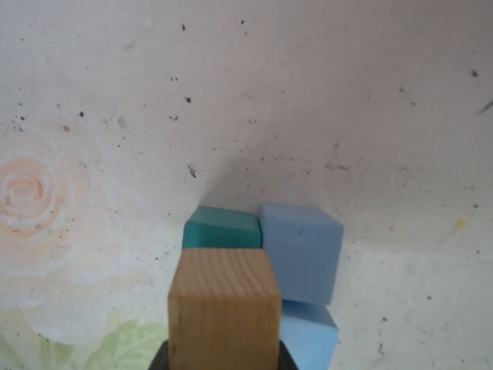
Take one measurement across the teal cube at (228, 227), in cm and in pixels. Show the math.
Real size ≈ 2.9 cm
Edge pixels: (184, 227), (259, 227)
Apparent size = 259 − 184 = 75 px
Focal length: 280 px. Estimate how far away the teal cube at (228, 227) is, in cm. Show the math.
Distance = focal length × real size / apparent size = 280 × 2.9 / 75 = 10.8 cm
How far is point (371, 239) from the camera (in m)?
0.134
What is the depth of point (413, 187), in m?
0.129
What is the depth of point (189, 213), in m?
0.137
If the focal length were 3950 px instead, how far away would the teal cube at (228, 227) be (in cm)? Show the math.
Distance = focal length × real size / apparent size = 3950 × 2.9 / 75 = 152.7 cm
